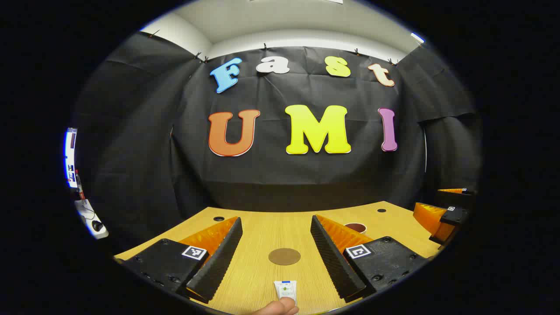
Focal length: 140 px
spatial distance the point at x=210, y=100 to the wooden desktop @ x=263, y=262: 88.0 centimetres.
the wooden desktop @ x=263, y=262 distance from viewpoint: 26.7 centimetres.
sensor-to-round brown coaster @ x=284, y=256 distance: 29.6 centimetres.
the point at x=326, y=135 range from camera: 66.5 centimetres.
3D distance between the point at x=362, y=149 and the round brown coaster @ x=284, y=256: 66.9 centimetres.
